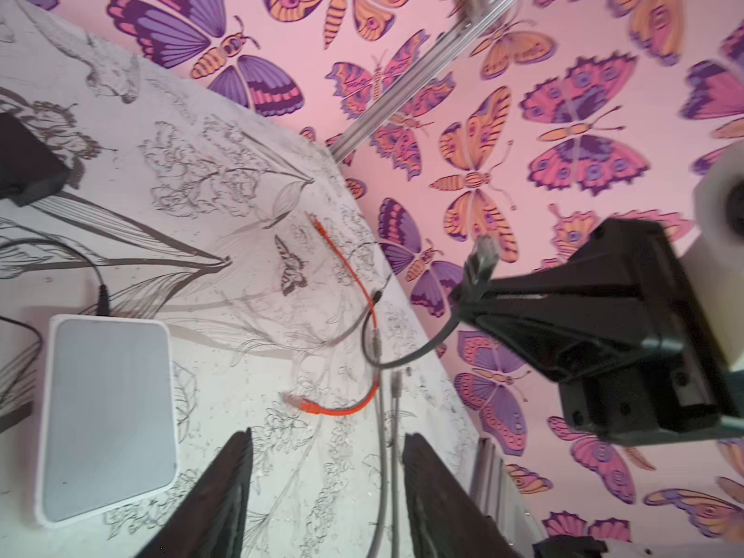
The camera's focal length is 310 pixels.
### Were the wrist camera rolled upside down about its lens axis, would the switch show up to the right or left of the plug?
Right

### Would it be a mistake to describe the switch as being to the left of the plug in this photo?
No

